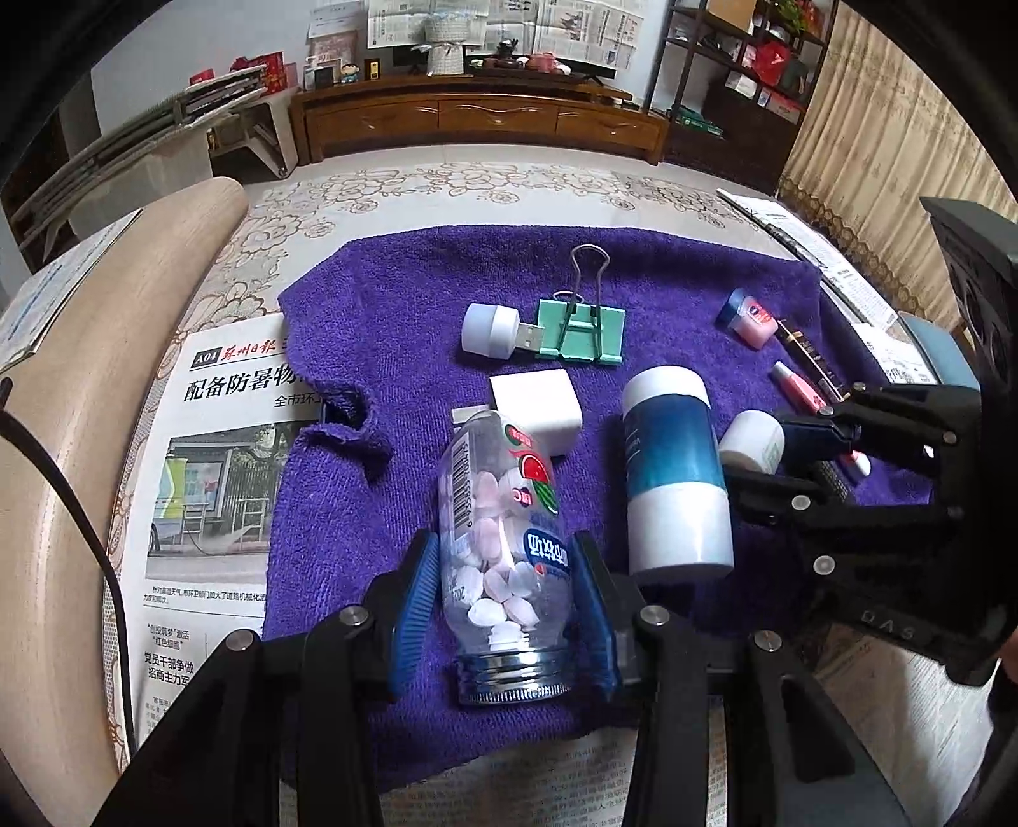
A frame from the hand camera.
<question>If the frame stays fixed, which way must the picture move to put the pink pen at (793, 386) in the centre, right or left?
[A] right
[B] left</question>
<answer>B</answer>
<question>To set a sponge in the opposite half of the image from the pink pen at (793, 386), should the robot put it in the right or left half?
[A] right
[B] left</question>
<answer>B</answer>
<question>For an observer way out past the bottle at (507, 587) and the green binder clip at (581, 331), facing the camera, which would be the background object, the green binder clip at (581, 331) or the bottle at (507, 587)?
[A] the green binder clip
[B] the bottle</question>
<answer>B</answer>
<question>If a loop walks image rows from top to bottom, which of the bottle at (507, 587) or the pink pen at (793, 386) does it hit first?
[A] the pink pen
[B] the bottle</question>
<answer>A</answer>
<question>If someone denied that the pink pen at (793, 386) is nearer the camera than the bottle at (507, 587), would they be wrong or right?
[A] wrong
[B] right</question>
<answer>B</answer>
